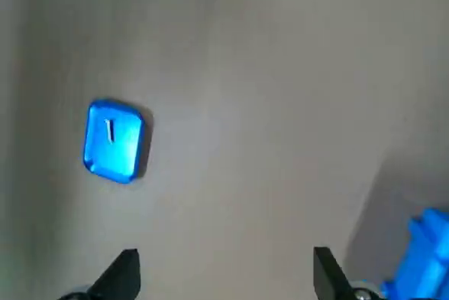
gripper to the long screw at pixel (111, 131): go left or go right?
Left.
How far must the end effector move forward until its tips are level with the long screw at pixel (111, 131)? No need to be exact. Spell it out.
Twenty-six centimetres.
What's the image-vertical offset of the long screw at pixel (111, 131) from the gripper's line in the wrist camera? No need to be exact. Spell it out.
Up: five centimetres.
